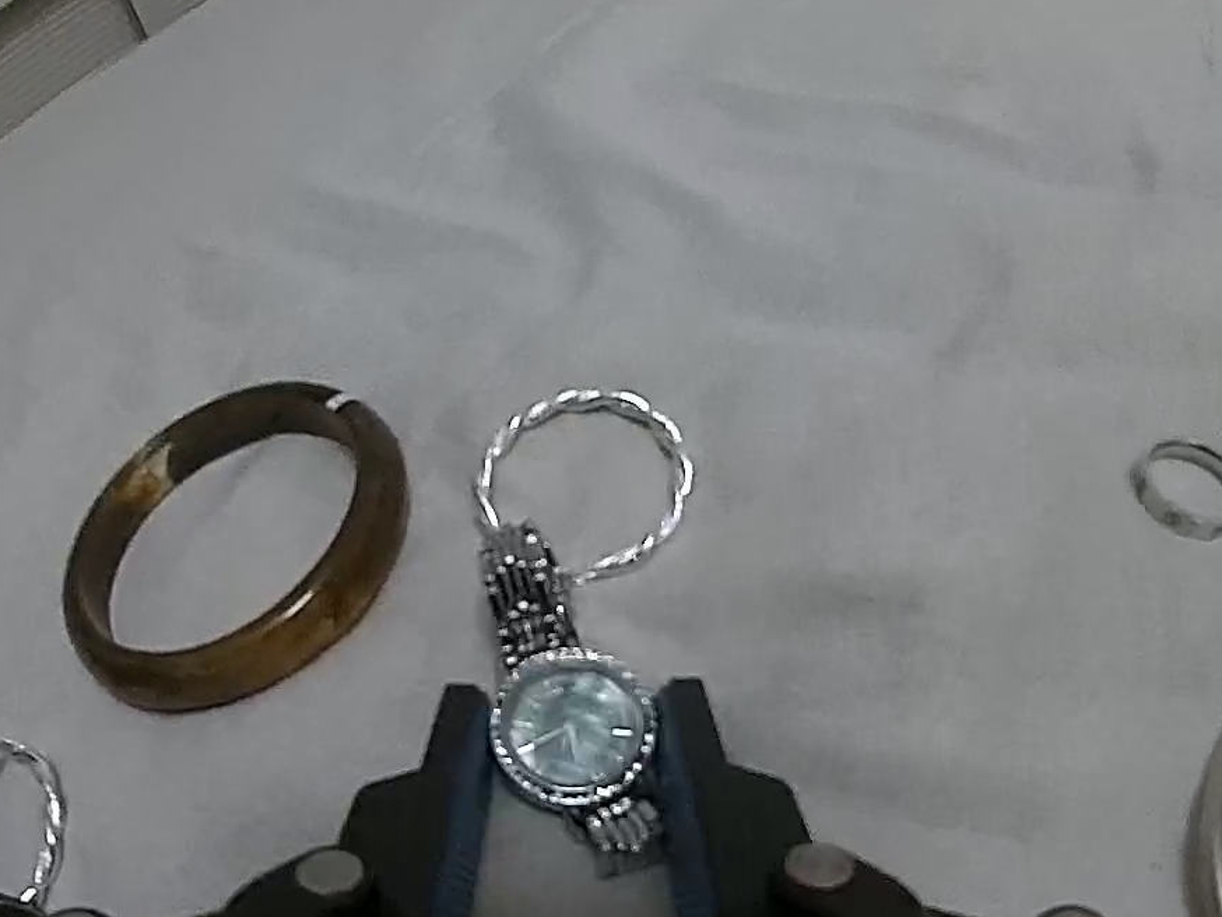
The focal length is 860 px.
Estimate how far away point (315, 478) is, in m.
0.16
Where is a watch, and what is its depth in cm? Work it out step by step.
Position in the image: (573, 719)
Opposite edges: (495, 702), (649, 694)
Apparent span = √((649 - 495)² + (702 - 694)²) = 154 px
True span ≈ 2.0 cm
Distance = focal length × true span / apparent span = 860 × 2.0 / 154 = 11.2 cm
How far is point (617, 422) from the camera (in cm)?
15.0
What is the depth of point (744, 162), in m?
0.20
